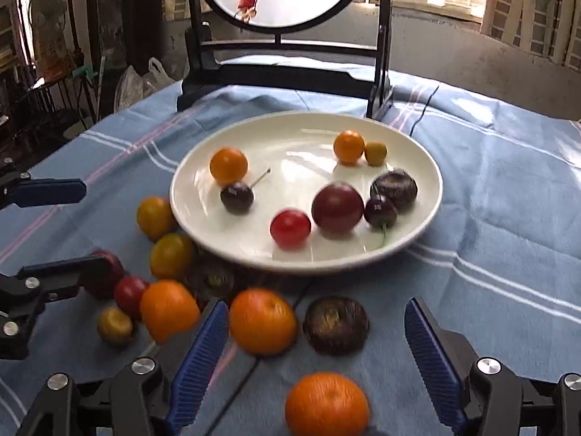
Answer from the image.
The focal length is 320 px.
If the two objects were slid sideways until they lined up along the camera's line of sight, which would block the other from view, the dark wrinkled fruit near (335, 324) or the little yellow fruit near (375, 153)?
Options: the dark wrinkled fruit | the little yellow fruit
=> the dark wrinkled fruit
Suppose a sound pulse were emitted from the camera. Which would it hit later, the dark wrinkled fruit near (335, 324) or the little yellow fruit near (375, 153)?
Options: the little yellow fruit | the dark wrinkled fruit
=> the little yellow fruit
